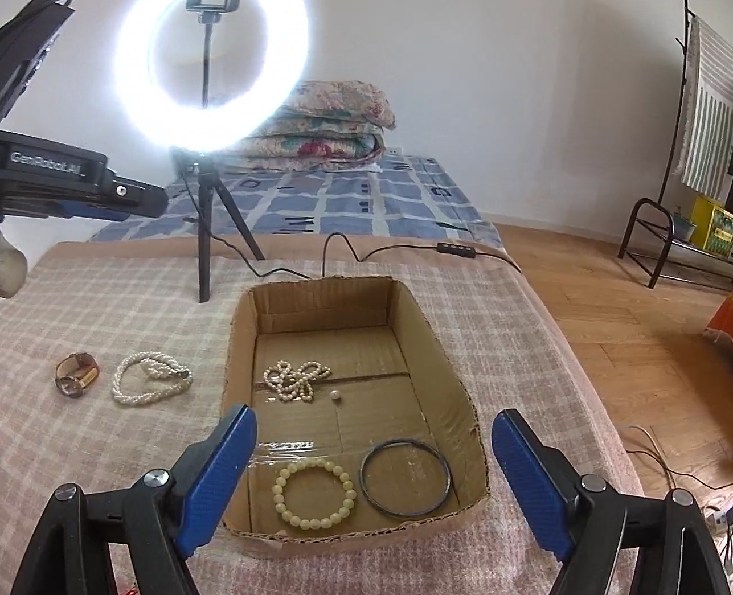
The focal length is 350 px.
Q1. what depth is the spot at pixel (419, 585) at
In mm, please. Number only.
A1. 174

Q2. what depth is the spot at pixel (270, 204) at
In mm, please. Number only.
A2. 836

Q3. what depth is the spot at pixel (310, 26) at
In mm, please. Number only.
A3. 1234

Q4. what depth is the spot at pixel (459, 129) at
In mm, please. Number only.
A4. 1498

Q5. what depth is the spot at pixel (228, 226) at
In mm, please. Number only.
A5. 703

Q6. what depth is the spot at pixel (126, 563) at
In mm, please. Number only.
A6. 155

